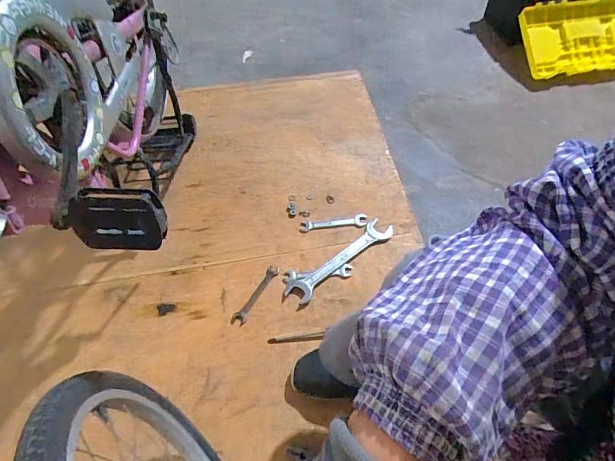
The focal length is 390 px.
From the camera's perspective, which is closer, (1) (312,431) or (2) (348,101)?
(1) (312,431)

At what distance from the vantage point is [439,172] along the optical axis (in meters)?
1.026

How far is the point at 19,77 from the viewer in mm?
444

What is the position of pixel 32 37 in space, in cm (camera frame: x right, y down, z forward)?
(-31.1, -21.9, 46.5)

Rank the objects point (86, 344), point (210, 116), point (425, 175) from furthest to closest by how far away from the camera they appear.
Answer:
point (210, 116) > point (425, 175) > point (86, 344)

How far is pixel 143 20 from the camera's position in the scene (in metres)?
0.744

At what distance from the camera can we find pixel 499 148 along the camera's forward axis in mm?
1083

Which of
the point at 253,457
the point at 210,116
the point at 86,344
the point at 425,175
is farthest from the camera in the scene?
the point at 210,116

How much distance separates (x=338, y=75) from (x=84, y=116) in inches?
32.32

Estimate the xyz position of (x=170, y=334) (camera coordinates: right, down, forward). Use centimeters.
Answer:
(-27.5, 21.1, 80.7)

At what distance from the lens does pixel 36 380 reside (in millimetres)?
778

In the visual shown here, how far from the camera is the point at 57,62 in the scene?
502 millimetres

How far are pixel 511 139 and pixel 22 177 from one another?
3.725 ft

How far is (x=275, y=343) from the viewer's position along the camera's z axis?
30.78 inches

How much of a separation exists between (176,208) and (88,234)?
493mm

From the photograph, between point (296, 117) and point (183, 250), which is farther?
point (296, 117)

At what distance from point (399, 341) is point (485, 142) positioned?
1040 mm

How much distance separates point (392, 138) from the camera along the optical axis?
3.538 feet

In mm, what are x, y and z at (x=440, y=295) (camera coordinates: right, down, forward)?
(86, 42, 244)

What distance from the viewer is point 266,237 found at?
915 mm

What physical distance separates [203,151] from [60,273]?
431 mm

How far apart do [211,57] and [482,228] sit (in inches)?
50.90

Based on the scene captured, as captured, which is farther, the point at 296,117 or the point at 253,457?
the point at 296,117
